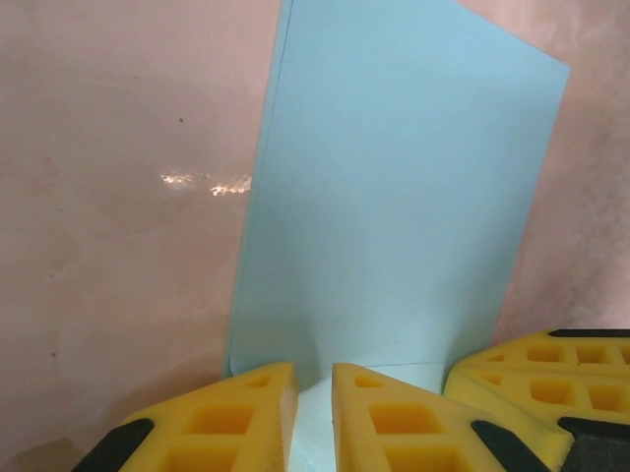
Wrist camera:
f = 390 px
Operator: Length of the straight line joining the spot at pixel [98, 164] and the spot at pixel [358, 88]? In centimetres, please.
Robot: approx 5.6 centimetres
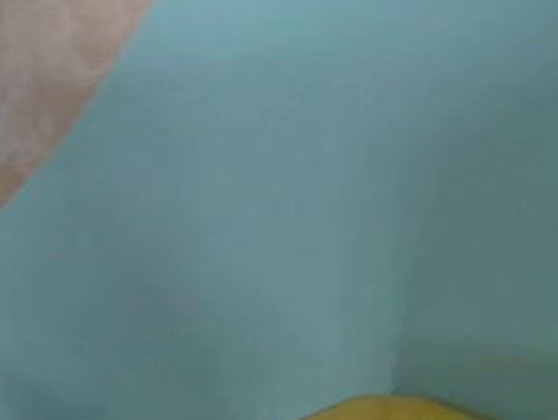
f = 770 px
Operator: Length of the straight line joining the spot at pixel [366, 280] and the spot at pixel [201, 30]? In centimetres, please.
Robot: approx 4.2 centimetres
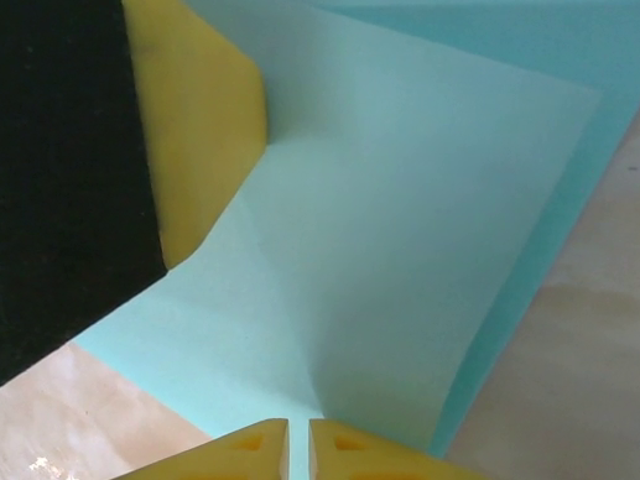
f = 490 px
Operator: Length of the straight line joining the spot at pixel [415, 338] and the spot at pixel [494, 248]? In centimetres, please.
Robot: approx 2.2 centimetres
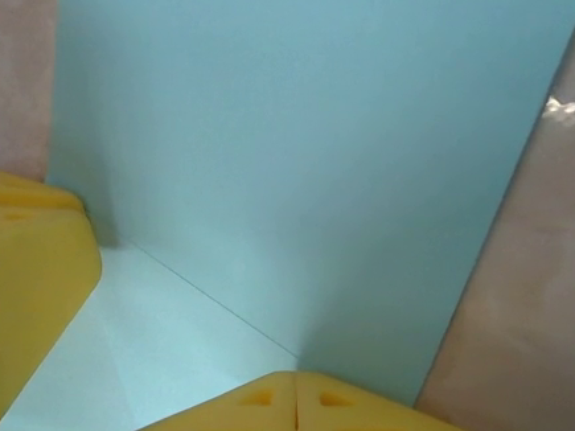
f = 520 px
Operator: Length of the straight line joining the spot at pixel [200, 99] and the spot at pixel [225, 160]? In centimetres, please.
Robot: approx 1.2 centimetres
